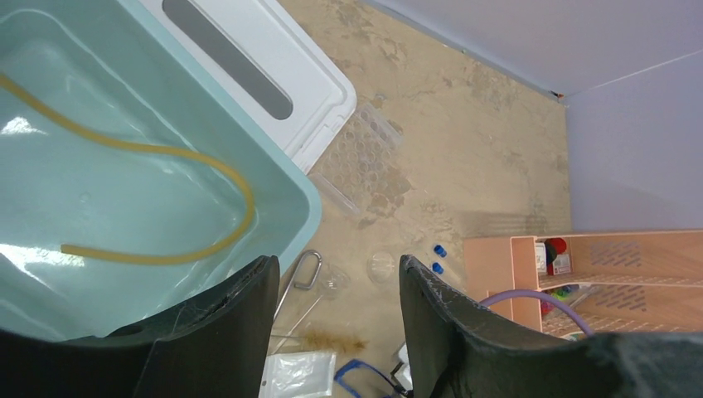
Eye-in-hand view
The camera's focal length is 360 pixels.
To line up with the tubing at column 69, row 249, the gripper must shift left.
The approach depth from the fingertips to the teal bin at column 91, row 195 is about 13.9 cm.
The gripper's remaining advance to be level with the tubing at column 69, row 249 is 9.6 cm.
The horizontal offset in the image from the tool tip to the teal bin at column 91, row 195 is 23.3 cm left.
